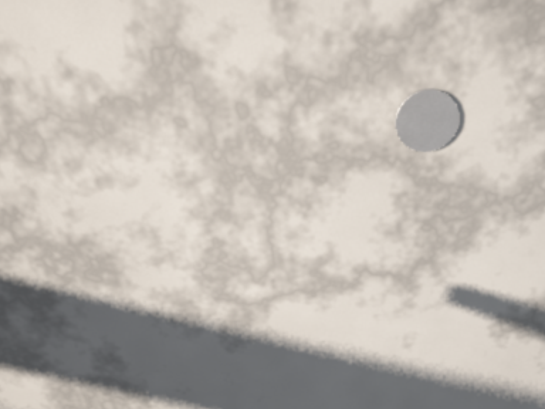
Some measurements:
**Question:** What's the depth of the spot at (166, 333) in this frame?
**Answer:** 0.213 m

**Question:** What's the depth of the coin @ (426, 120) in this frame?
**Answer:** 0.163 m

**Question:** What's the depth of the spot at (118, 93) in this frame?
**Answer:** 0.170 m

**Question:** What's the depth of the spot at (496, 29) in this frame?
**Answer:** 0.151 m

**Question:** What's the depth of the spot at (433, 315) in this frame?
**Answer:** 0.200 m

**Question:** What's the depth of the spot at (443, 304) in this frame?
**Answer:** 0.197 m

